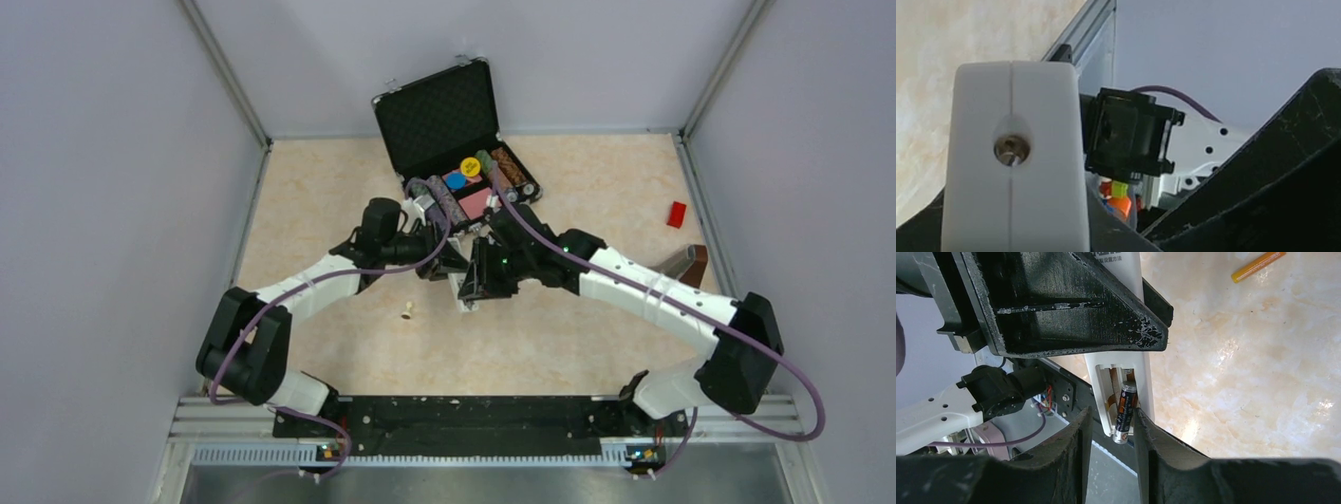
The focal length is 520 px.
[INFO] the white remote control at pixel (1014, 185) z-depth: 7.7 cm
[INFO] the white remote control at pixel (1014, 185) ↔ the spot at (1198, 150) distance: 43.5 cm
[INFO] the spot at (1306, 107) depth: 17.0 cm
[INFO] depth to the spot at (1137, 2): 79.6 cm
[INFO] the spot at (1236, 217)/the spot at (1051, 192) farther from lens: the spot at (1236, 217)
[INFO] the spot at (1303, 108) depth: 17.0 cm
[INFO] distance to the spot at (1198, 150) minus distance to the spot at (906, 64): 18.1 cm
